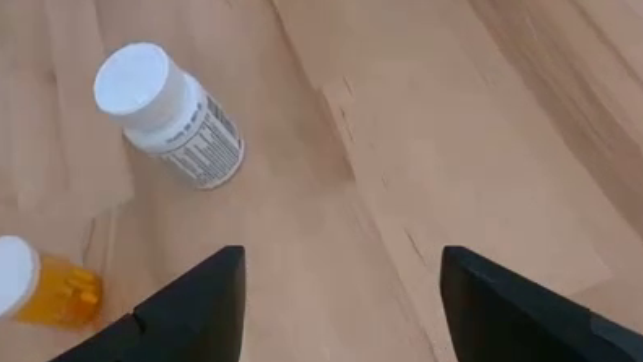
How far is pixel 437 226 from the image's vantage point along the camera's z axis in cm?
29.0

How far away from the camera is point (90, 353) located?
62mm

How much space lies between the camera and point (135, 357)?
6.2cm

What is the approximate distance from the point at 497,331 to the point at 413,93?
0.835ft

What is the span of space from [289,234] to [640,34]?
22.8 centimetres

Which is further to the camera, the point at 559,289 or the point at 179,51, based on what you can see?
the point at 179,51

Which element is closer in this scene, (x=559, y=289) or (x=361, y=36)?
(x=559, y=289)

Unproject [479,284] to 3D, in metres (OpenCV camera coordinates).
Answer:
(0.026, 0.017, 0.089)

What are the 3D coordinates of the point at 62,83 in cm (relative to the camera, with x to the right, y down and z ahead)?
(-20.7, -7.8, 41.2)

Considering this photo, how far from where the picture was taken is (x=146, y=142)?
0.279 meters

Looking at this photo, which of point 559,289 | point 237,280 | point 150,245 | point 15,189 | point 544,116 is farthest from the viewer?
point 15,189

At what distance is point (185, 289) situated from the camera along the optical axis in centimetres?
8.2

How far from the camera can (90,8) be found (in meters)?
0.438

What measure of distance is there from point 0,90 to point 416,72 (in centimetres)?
34.3

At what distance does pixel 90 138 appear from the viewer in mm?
382

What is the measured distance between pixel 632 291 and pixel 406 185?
0.120 metres

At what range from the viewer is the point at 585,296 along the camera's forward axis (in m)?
0.259

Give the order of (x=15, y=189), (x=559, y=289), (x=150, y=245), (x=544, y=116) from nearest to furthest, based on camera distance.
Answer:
1. (x=559, y=289)
2. (x=544, y=116)
3. (x=150, y=245)
4. (x=15, y=189)

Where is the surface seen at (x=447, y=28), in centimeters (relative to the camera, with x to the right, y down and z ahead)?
(7.9, -9.6, 33.7)

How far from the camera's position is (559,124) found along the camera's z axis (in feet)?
0.965

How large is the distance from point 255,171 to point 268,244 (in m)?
0.050

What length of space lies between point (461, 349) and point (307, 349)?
0.198m
